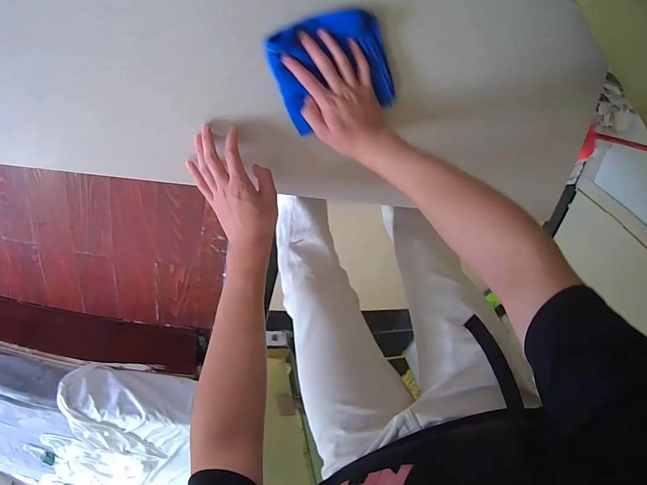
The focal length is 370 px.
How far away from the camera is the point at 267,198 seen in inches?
18.34

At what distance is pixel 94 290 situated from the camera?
117.0 cm

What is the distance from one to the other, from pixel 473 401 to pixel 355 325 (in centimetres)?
23.8

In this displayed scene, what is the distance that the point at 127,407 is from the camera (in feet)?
3.248

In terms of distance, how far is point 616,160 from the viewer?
125.2 cm

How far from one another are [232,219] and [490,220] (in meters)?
0.305

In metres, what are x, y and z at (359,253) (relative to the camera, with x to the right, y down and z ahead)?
(0.110, 0.035, 1.127)

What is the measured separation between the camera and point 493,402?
17.00 inches

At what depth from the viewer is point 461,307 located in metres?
0.572

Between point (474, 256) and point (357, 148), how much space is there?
0.669 feet

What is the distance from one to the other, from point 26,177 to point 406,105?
1.093 m

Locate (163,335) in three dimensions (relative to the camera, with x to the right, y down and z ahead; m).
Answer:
(-0.604, 0.376, 1.305)

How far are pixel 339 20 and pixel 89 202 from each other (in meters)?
0.954

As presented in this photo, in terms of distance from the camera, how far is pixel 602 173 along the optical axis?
52.70 inches

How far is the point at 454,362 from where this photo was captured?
0.520 metres

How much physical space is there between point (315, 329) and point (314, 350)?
36 millimetres

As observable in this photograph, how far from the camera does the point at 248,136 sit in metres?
0.480

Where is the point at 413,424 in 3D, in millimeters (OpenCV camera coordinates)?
(130, 255, 458)
